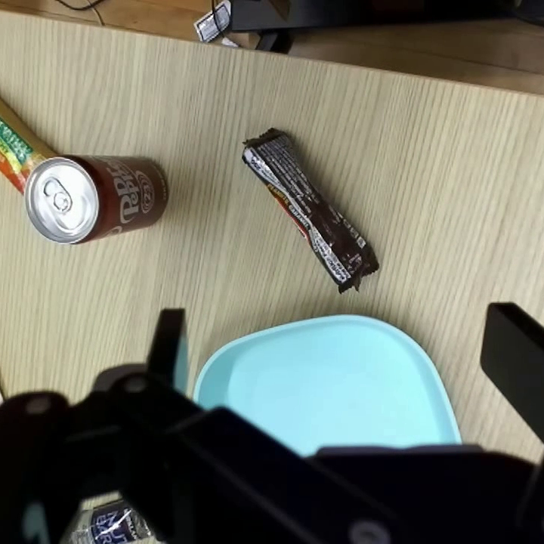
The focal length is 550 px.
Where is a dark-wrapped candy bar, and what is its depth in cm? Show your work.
Position in the image: (311, 211)
Endpoints: (257, 136), (362, 278)
Span in pixels = sqrt((362 - 257)^2 + (278 - 136)^2) = 177 px
True span: about 12.1 cm
Distance = focal length * true span / span in pixels = 550 * 12.1 / 177 = 37.6 cm
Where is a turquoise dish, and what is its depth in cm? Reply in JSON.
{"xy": [347, 385], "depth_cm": 41.7}
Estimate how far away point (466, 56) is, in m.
1.00
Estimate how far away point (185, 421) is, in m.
0.10
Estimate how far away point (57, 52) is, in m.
0.44
